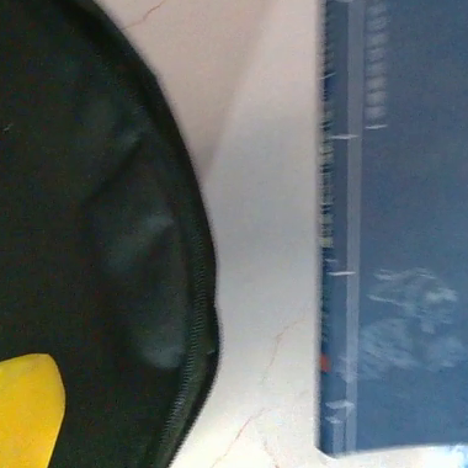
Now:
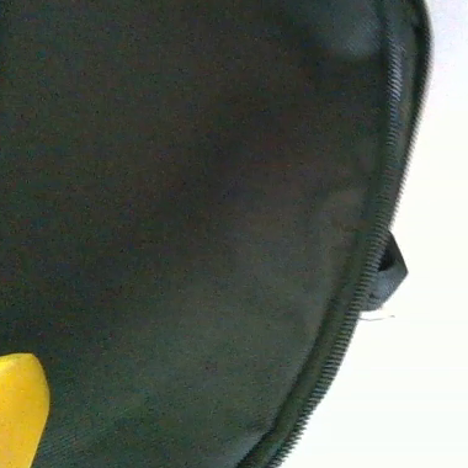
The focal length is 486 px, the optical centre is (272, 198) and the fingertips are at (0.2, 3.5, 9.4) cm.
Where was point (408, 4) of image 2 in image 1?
[208, 340]
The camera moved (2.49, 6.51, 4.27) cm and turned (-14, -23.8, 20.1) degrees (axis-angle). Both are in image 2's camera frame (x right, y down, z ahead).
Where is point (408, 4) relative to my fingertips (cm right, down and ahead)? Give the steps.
In image 1: (208, 340)
Lens distortion: small
With the camera's turn undone = (208, 340) rotated by (14, 23.8, -20.1) degrees = (443, 199)
Disparity in y = 199 - 4 = 195 px
Pixels from centre = 199 - 198 = 1 px
Depth = (focal length · move down - pixels from centre · move ahead) / disparity = (486 · 6.51 - 1 · 4.27) / 195 = (3163.86 - 4.27) / 195 = 3159.59 / 195 = 16.2 cm
Right of the camera = (x - centre x) · depth / focal length = (408 - 272) · 16.2 / 486 = 4.5 cm
Down from the camera = (y - centre y) · depth / focal length = (4 - 198) · 16.2 / 486 = -6.5 cm
Offset = (right, down, depth) - fingertips = (4.5, -6.5, 16.2) - (0.2, 3.5, 9.4) = (4.3, -10.0, 6.8) cm
If I closed now, would that point be between the fingertips? no
